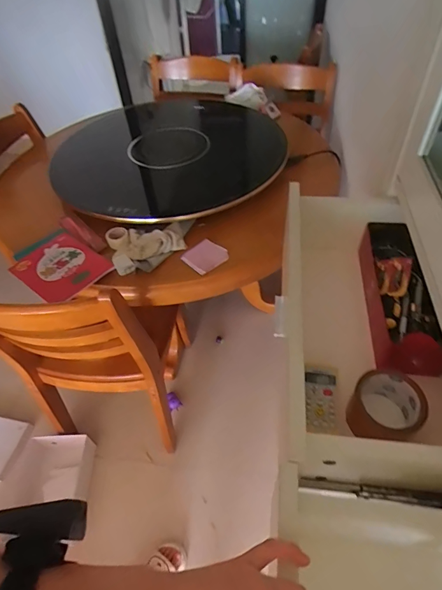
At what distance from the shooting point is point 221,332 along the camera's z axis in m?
1.56

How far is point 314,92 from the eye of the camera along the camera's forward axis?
4.986 feet

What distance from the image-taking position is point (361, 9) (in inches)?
61.75

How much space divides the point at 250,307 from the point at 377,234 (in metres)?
0.83

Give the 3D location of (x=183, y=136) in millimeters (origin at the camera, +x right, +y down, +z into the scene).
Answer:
(-110, -471, 1079)

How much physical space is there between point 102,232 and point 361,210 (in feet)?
2.08

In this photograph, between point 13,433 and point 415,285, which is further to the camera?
point 13,433

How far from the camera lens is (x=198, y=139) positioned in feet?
3.58

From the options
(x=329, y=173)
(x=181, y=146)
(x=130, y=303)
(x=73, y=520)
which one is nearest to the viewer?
(x=73, y=520)

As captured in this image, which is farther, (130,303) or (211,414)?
(211,414)

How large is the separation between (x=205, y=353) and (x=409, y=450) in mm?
1219

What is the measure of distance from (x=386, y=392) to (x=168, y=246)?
23.62 inches

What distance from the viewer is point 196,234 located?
969 mm

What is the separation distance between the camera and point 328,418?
0.50 m

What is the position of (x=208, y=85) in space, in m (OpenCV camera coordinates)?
(-0.051, -0.867, 1.506)

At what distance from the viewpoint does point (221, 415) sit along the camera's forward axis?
1.64 meters

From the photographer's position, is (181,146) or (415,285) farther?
(181,146)

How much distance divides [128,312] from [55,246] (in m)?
0.25

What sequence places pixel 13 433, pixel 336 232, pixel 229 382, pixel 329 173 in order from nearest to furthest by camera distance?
pixel 336 232 → pixel 329 173 → pixel 13 433 → pixel 229 382

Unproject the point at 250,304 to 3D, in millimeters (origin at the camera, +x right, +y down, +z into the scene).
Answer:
(123, 38, 1509)

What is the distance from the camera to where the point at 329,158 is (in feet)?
3.89

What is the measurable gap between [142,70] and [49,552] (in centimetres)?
279.4

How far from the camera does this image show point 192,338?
5.073 feet
